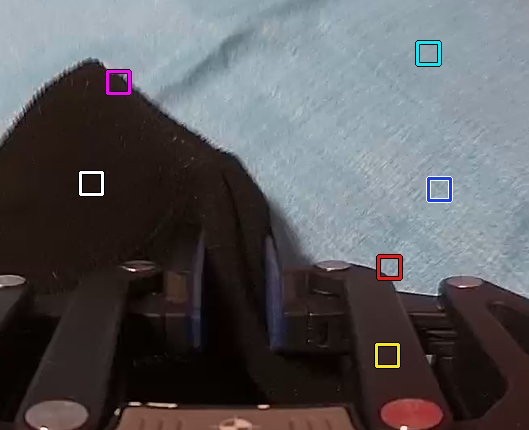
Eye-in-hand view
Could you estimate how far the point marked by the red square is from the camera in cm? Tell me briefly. Maybe 17.4 cm.
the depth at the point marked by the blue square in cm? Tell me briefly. 18.5 cm, roughly.
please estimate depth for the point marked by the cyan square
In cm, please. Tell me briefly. Roughly 21.5 cm.
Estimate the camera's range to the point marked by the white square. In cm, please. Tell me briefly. Roughly 15.8 cm.
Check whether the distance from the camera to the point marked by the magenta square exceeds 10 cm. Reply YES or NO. YES
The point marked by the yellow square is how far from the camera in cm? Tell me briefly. Maybe 7.4 cm.
